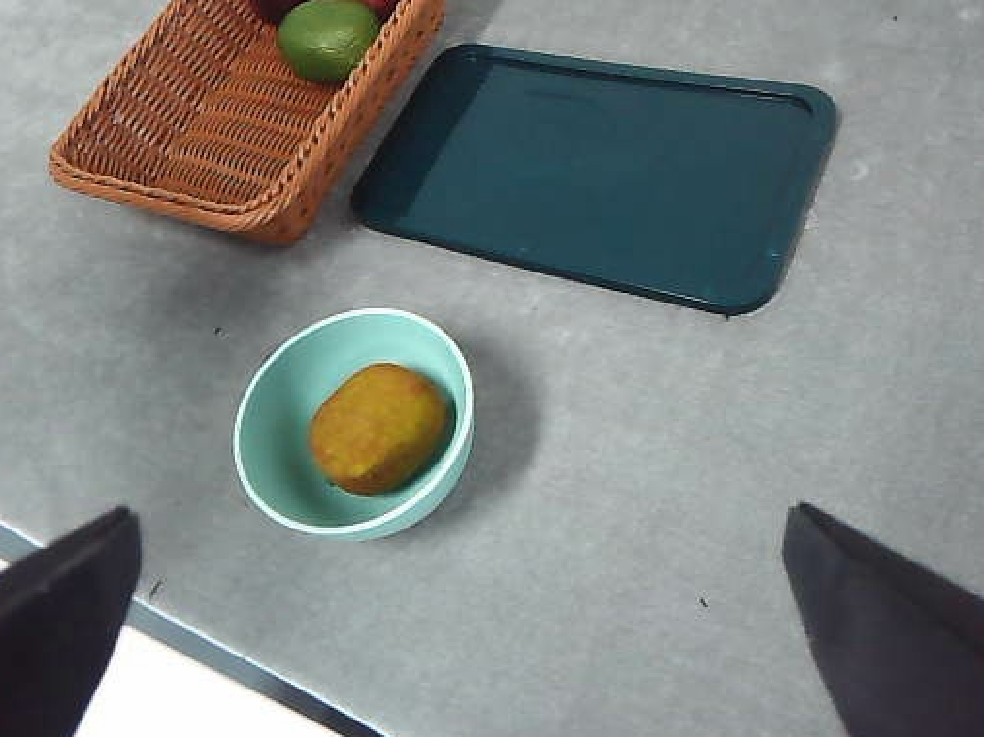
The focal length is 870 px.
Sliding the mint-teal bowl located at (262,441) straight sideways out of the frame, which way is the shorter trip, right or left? left
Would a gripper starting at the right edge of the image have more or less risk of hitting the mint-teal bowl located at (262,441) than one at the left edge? less
